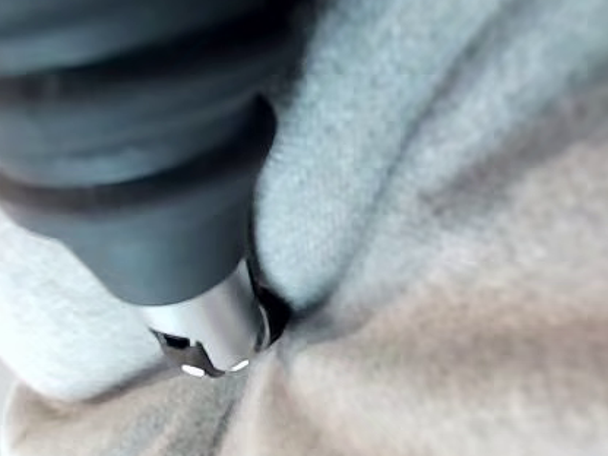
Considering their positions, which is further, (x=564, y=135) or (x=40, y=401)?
(x=40, y=401)

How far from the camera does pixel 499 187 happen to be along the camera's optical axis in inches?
2.52

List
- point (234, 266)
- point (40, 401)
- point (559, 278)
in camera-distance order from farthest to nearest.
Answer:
1. point (40, 401)
2. point (234, 266)
3. point (559, 278)

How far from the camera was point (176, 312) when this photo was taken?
3.12 inches

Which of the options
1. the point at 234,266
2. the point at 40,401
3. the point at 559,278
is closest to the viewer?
the point at 559,278

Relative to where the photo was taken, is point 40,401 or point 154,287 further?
point 40,401

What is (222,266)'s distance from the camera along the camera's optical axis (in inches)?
3.07

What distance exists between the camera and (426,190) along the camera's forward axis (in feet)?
0.230

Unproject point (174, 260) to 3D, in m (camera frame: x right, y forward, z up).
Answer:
(-0.022, 0.073, -0.005)

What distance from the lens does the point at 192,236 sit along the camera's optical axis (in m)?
0.071

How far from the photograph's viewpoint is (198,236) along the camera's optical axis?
0.234ft

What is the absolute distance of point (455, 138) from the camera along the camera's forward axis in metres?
0.068

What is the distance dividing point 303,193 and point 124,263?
3.2 cm

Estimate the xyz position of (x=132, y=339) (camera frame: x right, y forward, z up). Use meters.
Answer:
(-0.040, 0.100, -0.026)

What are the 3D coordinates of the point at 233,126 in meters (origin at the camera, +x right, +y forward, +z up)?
(-0.011, 0.068, 0.015)

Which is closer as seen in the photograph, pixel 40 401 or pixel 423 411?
pixel 423 411

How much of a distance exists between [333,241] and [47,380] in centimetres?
7.8

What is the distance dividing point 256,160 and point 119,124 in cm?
2.1

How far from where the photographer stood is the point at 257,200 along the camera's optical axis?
7.9 cm

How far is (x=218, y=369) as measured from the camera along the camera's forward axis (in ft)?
0.292

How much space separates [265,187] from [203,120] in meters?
0.018

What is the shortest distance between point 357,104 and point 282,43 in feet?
0.049
